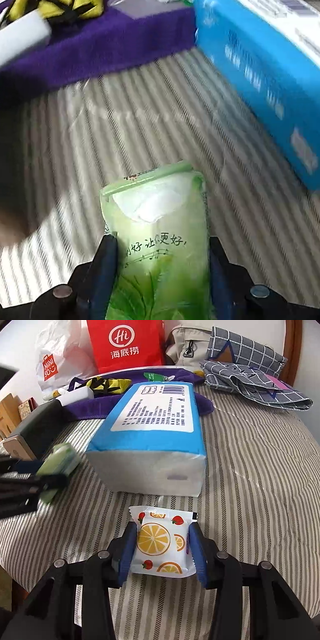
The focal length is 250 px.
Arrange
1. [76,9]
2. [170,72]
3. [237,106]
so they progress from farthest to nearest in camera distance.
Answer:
[76,9] > [170,72] > [237,106]

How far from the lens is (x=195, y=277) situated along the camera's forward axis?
87 millimetres

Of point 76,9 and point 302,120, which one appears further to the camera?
point 76,9

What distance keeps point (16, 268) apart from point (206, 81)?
0.579ft

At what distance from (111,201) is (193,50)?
0.151 meters

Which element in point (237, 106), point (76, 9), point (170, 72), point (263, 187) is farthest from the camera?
point (76, 9)

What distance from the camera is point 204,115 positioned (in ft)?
0.531

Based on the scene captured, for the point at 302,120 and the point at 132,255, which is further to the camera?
the point at 302,120

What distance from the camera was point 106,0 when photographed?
0.257 meters

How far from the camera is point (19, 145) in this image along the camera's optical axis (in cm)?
15.9

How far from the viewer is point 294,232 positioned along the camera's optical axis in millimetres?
119

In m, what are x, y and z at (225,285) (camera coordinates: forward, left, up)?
(0.073, -0.021, -0.040)

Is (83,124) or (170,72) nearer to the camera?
(83,124)

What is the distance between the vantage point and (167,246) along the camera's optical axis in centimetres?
9.1

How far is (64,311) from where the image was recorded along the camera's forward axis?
0.062 meters

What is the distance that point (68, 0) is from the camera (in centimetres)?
22.8

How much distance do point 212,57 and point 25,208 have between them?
169 millimetres

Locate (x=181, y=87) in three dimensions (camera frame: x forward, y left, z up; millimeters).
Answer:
(177, -15, 52)

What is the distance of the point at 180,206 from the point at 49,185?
8.9cm

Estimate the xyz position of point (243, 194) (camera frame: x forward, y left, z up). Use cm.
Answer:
(13.2, -4.5, -1.8)

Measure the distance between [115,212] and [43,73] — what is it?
0.131 metres

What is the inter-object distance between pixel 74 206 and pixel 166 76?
0.114 metres

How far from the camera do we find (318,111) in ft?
0.320
